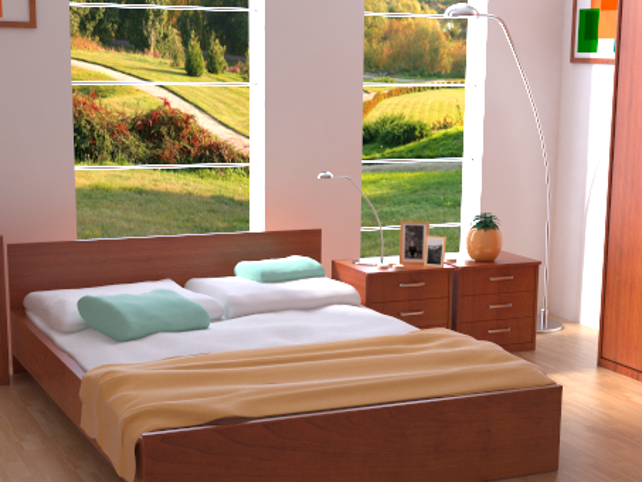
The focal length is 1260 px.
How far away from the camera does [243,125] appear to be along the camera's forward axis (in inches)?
317

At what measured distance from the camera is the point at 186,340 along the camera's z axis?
4619mm

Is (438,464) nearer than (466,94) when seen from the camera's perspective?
Yes

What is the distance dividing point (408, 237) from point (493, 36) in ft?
4.25

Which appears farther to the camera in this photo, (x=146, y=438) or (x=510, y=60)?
(x=510, y=60)

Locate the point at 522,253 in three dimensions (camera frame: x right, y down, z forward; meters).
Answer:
(1.07, 0.06, 6.63)

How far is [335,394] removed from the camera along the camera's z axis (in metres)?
3.90

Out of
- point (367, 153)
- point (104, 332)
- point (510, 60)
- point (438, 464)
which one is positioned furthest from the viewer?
point (367, 153)

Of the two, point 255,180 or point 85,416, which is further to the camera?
point 255,180

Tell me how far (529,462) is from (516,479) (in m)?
0.08

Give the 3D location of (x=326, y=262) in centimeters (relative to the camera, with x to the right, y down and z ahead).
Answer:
(3, 11, 617)

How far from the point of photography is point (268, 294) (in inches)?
205

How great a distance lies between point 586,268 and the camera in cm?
644

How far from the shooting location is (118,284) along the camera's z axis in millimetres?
5497

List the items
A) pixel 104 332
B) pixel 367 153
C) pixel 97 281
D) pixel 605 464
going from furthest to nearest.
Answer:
pixel 367 153 → pixel 97 281 → pixel 104 332 → pixel 605 464

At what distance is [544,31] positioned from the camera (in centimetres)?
650

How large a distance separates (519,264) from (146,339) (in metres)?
1.95

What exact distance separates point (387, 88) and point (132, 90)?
5.35ft

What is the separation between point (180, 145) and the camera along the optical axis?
7.95 meters

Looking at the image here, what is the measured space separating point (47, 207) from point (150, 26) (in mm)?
2494

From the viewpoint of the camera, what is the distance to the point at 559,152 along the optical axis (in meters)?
6.62

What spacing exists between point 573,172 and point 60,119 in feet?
8.61

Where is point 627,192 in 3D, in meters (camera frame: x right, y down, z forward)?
(1.31, -0.21, 5.37)
